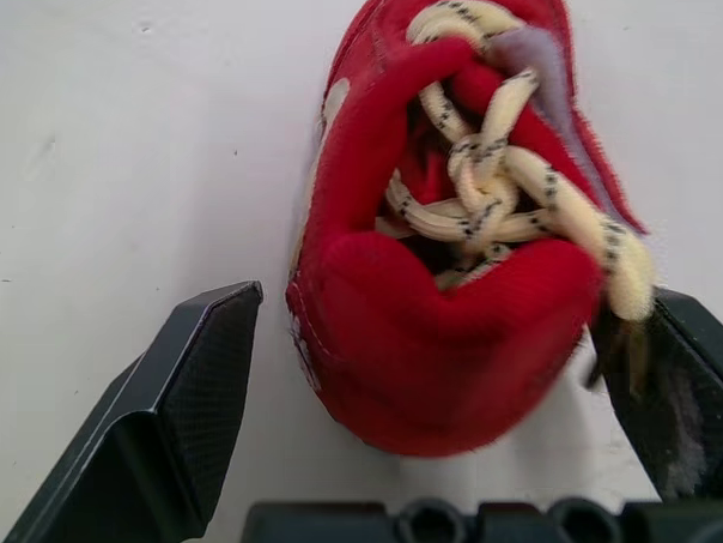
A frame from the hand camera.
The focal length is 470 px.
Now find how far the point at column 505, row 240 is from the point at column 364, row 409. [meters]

0.039

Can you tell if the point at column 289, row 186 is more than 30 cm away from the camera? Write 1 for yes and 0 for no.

0

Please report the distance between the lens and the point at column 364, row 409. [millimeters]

84

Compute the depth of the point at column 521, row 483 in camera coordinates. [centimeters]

9.9

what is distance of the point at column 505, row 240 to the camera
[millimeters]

77

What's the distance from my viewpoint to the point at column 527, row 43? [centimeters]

8.4

